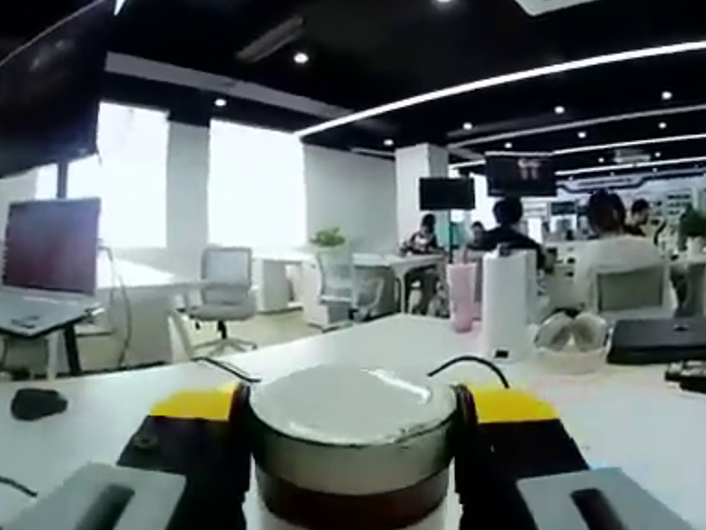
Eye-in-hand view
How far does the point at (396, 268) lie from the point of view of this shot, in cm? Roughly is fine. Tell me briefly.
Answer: Roughly 359cm from the viewpoint.
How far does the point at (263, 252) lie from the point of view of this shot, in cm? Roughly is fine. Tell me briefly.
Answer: Roughly 500cm from the viewpoint.
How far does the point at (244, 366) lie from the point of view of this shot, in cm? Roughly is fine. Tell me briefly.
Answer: Roughly 75cm from the viewpoint.
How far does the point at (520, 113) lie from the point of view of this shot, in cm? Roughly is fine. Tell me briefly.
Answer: Roughly 478cm from the viewpoint.
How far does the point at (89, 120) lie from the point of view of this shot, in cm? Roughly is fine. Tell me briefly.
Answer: Roughly 56cm from the viewpoint.
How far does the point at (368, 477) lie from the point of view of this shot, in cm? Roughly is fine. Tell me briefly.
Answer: Roughly 8cm from the viewpoint.
